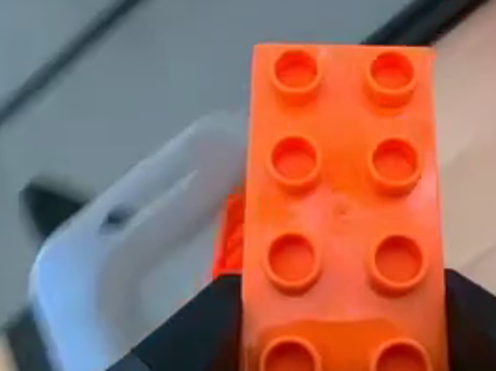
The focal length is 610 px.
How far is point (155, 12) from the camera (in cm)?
156.7
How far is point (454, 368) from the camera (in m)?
0.09
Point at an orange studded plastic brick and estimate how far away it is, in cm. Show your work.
Location: (344, 271)
Edge pixels: (245, 235), (439, 235)
Span in pixels = 439 - 245 = 194 px
True span ≈ 3.2 cm
Distance = focal length · true span / span in pixels = 610 · 3.2 / 194 = 10.1 cm
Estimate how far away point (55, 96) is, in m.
1.62
